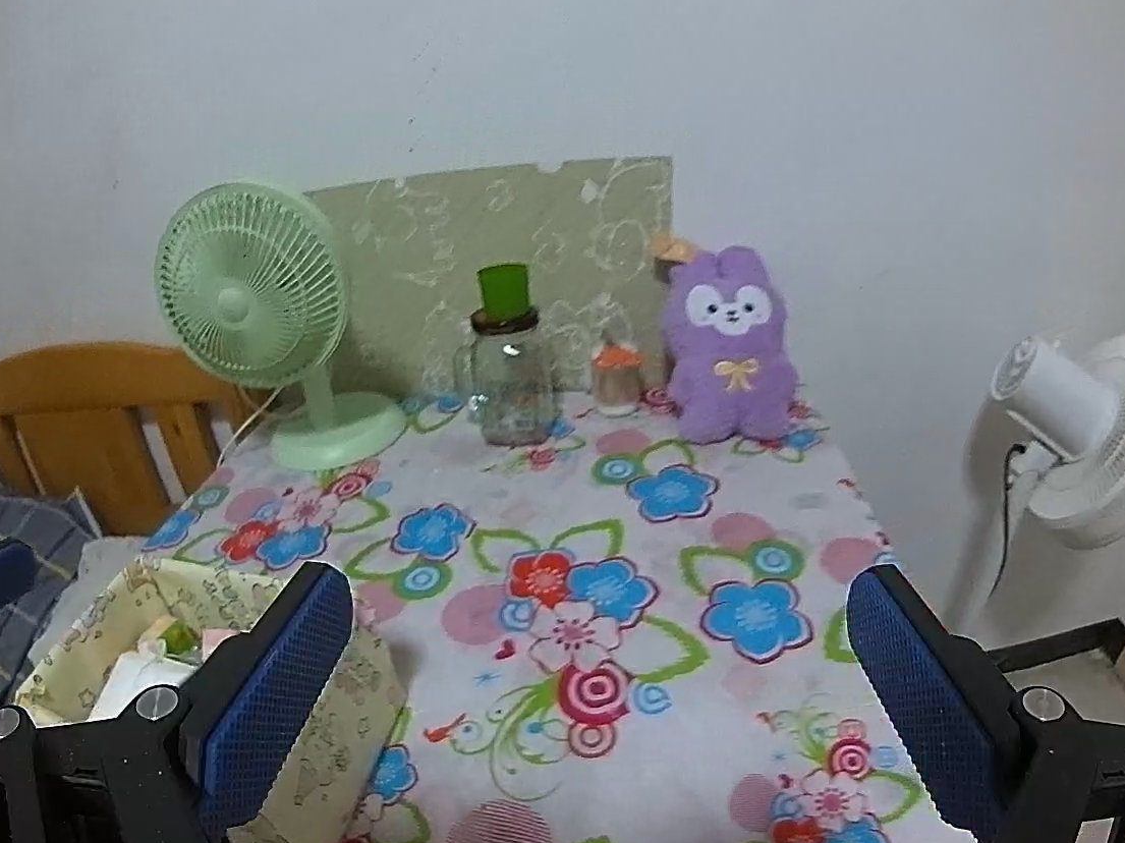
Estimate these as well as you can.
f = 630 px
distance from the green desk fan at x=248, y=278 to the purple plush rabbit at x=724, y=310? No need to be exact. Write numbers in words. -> Forty-eight centimetres.
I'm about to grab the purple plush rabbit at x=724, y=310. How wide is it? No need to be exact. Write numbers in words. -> Twelve centimetres.
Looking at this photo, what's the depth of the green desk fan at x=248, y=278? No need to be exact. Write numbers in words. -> Fifty-one centimetres.
